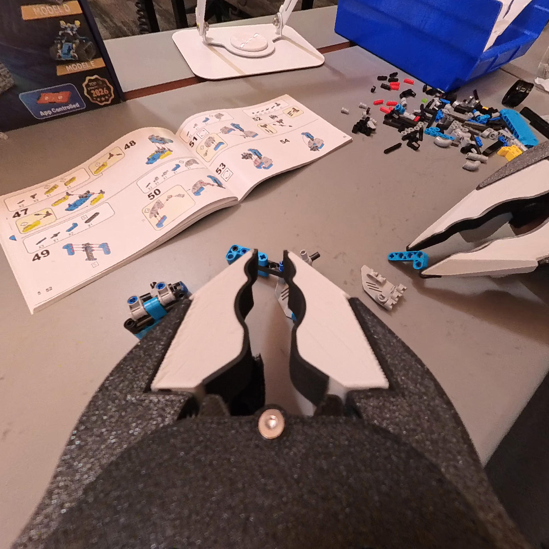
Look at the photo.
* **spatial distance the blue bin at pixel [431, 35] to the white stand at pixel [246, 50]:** 11.1 in
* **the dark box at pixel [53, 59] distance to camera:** 9.1 in
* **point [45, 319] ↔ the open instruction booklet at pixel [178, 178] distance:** 6.1 in
